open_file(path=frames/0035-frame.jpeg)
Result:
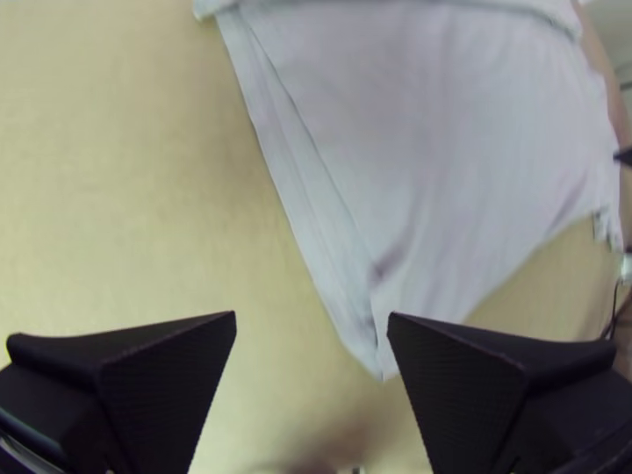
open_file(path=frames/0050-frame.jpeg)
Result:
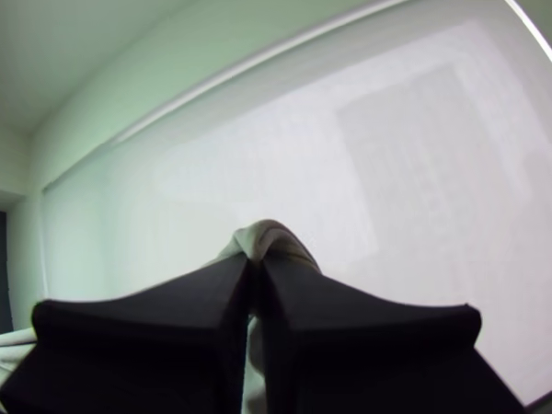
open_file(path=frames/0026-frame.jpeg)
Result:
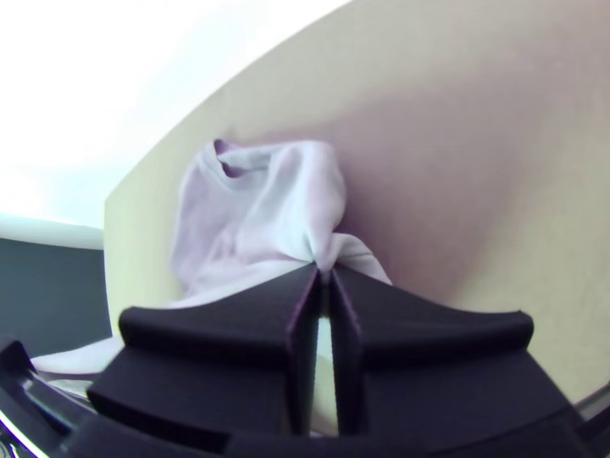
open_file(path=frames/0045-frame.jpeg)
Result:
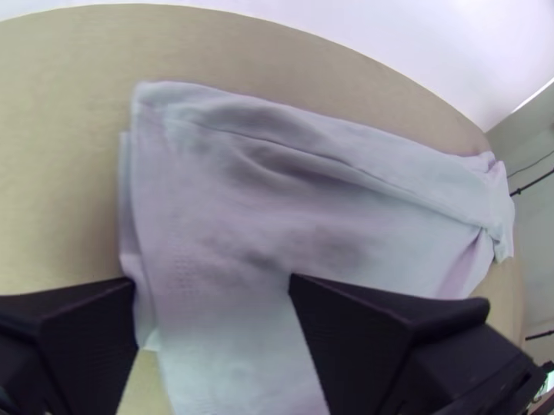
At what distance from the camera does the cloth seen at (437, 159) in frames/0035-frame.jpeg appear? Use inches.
8.9 inches
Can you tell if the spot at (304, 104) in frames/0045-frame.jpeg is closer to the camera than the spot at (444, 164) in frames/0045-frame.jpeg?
Yes
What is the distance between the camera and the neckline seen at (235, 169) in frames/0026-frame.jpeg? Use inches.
10.2 inches
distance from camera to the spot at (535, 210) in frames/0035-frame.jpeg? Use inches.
10.3 inches
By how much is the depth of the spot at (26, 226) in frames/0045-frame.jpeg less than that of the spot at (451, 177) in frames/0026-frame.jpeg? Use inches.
4.2 inches
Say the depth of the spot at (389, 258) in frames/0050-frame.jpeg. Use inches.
22.9 inches
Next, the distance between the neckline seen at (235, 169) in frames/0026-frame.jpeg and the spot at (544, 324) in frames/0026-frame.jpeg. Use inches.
11.1 inches
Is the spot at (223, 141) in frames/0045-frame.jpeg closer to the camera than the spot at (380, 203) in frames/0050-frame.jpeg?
Yes
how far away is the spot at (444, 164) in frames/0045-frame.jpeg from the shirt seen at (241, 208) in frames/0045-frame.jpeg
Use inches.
9.1 inches
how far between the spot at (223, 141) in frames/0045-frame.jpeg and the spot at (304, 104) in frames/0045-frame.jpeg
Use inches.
3.5 inches
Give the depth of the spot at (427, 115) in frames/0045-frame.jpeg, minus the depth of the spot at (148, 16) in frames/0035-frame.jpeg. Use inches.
6.4 inches
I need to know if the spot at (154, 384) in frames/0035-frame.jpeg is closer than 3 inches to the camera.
Yes
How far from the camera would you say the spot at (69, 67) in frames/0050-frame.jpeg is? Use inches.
39.7 inches
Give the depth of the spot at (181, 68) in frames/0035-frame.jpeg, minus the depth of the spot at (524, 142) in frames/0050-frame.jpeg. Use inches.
-12.4 inches
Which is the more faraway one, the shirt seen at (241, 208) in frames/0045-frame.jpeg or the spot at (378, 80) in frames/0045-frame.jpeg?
The spot at (378, 80) in frames/0045-frame.jpeg
